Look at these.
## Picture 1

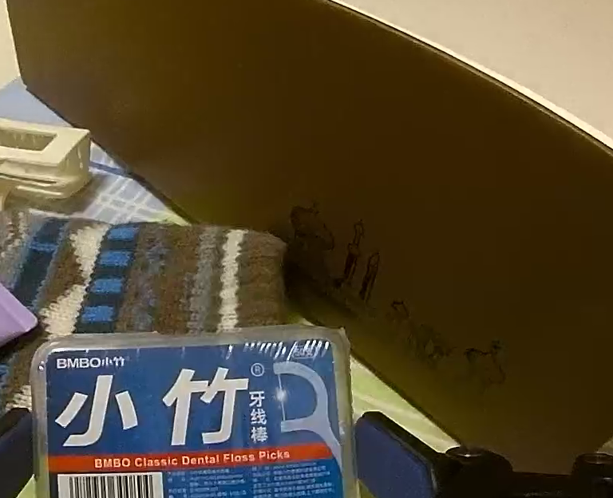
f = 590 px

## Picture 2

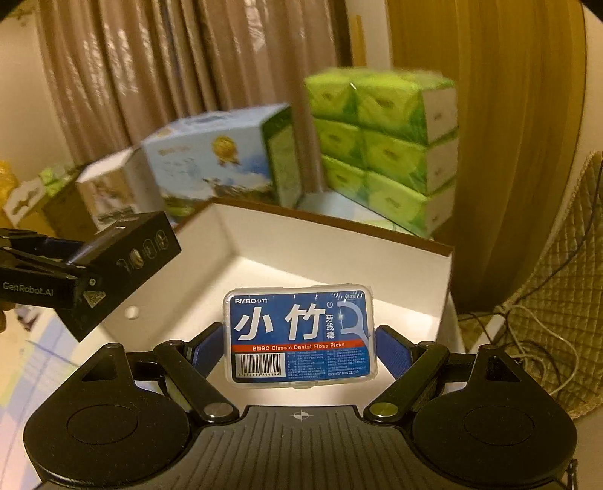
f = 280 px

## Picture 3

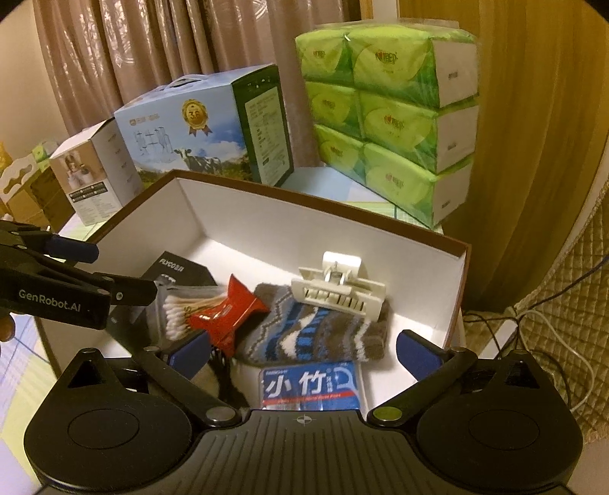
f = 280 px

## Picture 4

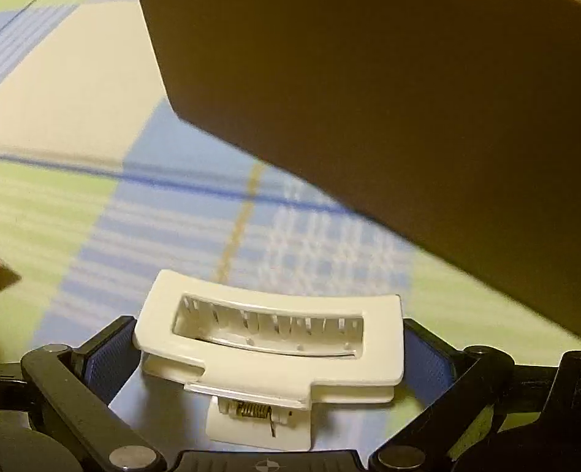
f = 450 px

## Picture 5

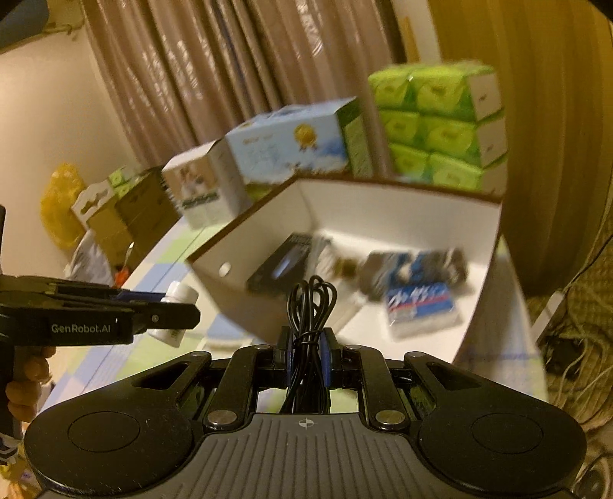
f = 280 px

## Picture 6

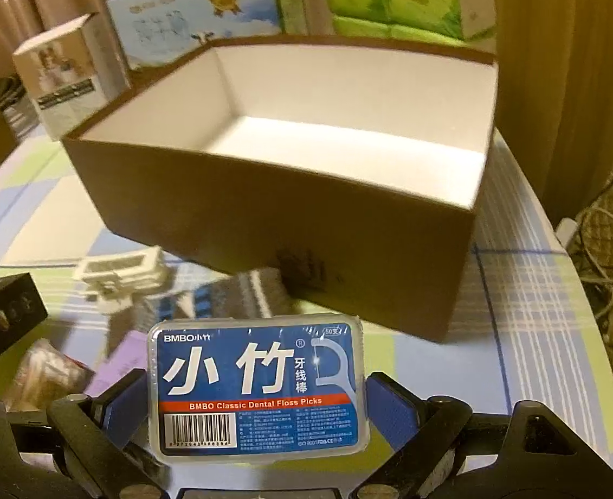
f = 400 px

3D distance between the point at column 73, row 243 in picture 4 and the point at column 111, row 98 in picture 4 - 4.0 inches
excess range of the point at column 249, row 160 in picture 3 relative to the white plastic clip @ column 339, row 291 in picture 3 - 5.1 inches
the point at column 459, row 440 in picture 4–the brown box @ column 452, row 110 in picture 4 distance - 3.6 inches
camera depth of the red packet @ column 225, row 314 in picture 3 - 9.6 inches
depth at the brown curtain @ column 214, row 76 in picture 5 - 48.3 inches
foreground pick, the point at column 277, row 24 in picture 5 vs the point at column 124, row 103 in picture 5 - The point at column 277, row 24 in picture 5
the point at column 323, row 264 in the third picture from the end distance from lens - 7.2 inches
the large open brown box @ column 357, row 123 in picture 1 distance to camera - 6.2 inches
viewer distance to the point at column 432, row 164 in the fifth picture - 19.6 inches
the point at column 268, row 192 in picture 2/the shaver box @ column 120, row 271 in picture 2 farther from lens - The point at column 268, row 192 in picture 2
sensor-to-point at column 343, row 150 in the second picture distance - 18.9 inches
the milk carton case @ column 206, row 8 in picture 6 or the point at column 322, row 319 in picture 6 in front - The point at column 322, row 319 in picture 6
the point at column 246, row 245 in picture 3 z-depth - 13.6 inches
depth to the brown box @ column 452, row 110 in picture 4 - 4.9 inches
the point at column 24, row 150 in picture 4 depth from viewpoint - 9.1 inches
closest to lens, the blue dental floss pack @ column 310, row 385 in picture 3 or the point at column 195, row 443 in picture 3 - The point at column 195, row 443 in picture 3
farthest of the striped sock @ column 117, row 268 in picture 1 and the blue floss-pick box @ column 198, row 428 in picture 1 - The striped sock
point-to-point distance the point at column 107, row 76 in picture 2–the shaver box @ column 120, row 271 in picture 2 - 62.0 inches
